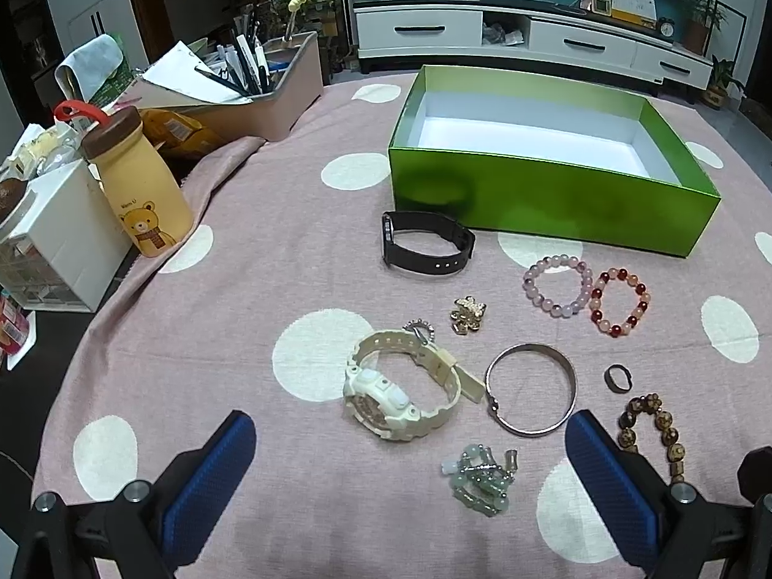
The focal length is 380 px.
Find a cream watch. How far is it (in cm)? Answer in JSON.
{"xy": [379, 404], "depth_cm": 18.2}
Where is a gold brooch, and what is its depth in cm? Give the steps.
Position in the image: (464, 318)
Opposite edges: (460, 334), (472, 297)
Size in the image = sqrt((472 - 460)^2 + (334 - 297)^2) = 39 px
Actual size ≈ 2.6 cm
Depth = focal length * actual size / size in the image = 380 * 2.6 / 39 = 25.3 cm
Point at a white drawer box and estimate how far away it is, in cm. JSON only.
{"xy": [393, 28], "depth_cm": 142.6}
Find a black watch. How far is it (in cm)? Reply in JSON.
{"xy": [451, 230], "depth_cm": 28.9}
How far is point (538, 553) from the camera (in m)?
0.161
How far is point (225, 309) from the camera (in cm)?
26.6
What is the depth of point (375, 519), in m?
0.178
